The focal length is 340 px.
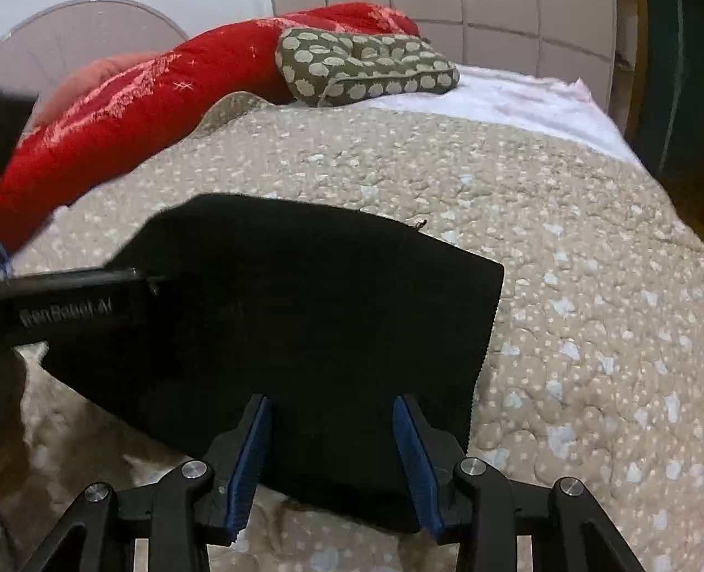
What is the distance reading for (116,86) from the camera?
0.509 meters

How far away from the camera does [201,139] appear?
0.516 metres

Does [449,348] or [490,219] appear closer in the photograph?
[449,348]

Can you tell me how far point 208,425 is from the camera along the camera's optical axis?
0.133 meters

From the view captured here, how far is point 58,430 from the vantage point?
13.8 cm

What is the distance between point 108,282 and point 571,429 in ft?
0.688

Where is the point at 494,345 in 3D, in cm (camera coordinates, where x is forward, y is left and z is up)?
(17.6, -7.9, -3.1)

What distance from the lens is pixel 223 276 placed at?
0.166 meters

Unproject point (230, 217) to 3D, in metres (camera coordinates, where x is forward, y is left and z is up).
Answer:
(0.182, 0.068, 0.040)

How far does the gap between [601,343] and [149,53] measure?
1401 mm

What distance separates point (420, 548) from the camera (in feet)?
0.338

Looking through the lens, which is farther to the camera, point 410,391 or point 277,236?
point 277,236

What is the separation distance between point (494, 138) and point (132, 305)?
47.2 centimetres

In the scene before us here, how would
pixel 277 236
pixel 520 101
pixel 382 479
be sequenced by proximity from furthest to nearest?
pixel 520 101 → pixel 277 236 → pixel 382 479

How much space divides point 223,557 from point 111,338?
12.0 cm

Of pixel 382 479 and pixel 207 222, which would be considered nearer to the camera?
pixel 382 479

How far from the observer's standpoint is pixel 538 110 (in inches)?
23.57

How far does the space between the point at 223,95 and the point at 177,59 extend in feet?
0.511

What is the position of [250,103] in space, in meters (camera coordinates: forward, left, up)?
(0.583, 0.191, 0.365)

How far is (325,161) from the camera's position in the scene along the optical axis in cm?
36.1

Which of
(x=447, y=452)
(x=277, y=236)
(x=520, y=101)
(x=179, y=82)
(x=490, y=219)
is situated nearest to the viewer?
(x=447, y=452)

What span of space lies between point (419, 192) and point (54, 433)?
0.346 meters

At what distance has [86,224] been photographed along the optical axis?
12.81 inches
